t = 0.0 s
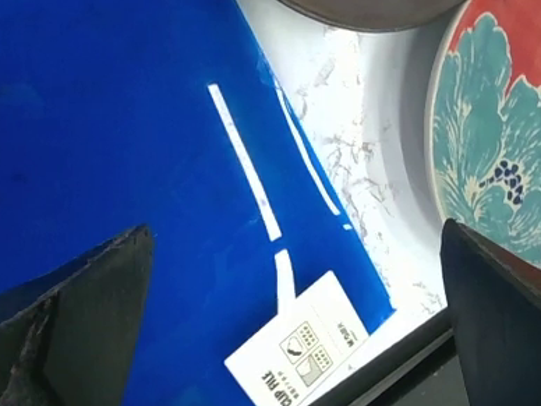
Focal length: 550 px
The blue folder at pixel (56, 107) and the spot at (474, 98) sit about 23 centimeters from each other.
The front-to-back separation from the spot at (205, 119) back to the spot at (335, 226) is 4 centimeters.
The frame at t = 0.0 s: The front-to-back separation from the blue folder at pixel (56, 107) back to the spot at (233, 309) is 6 centimeters.
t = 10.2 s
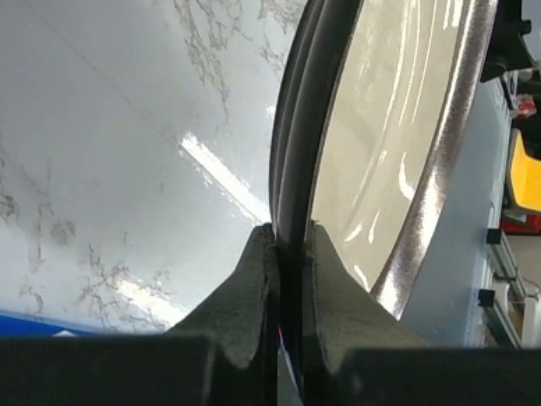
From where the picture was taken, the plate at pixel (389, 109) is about 22 centimeters away.
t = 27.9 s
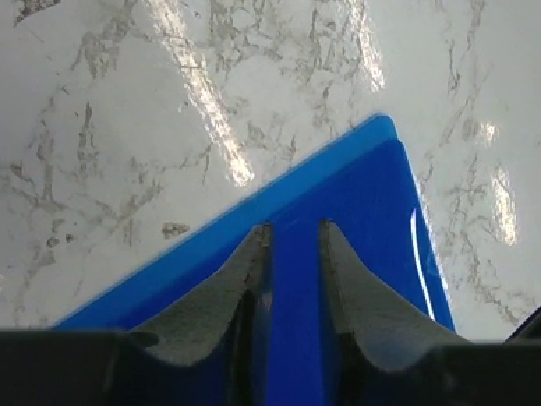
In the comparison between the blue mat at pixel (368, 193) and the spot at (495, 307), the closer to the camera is the blue mat at pixel (368, 193).
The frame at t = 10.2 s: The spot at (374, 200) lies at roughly 23 centimeters from the camera.
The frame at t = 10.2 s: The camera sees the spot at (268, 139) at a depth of 41 centimeters.
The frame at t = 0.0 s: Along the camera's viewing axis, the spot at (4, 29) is 20 centimeters out.
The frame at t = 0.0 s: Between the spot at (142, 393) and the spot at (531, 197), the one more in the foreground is the spot at (142, 393).
